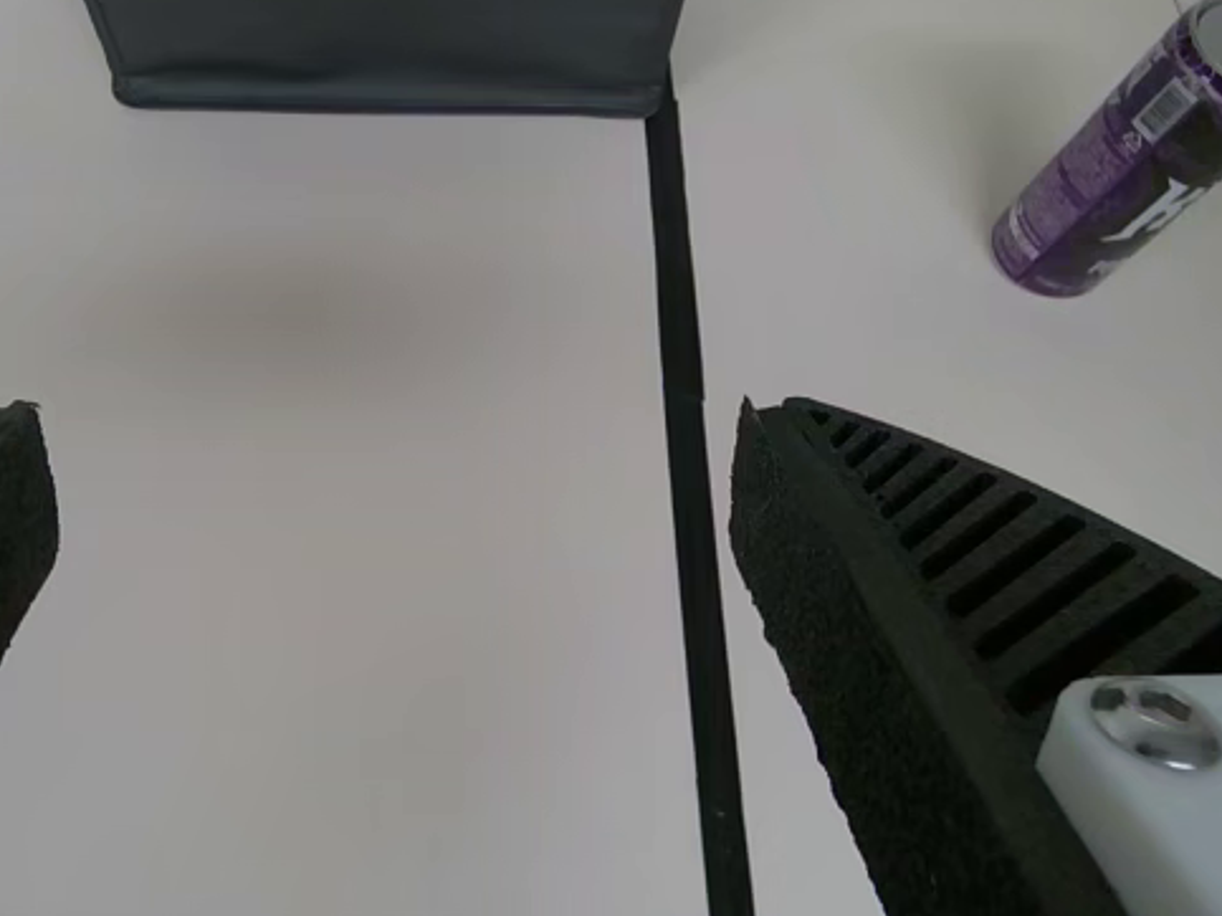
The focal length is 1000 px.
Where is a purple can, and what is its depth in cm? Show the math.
Position in the image: (1190, 115)
Endpoints: (1109, 102), (1200, 194)
Apparent size = √((1200 − 1109)² + (194 − 102)²) = 129 px
Physical size ≈ 5.3 cm
Distance = focal length × physical size ÷ apparent size = 1000 × 5.3 ÷ 129 = 41.1 cm
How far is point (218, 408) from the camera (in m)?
0.46
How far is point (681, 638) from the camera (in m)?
0.42
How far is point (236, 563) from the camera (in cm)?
43.4
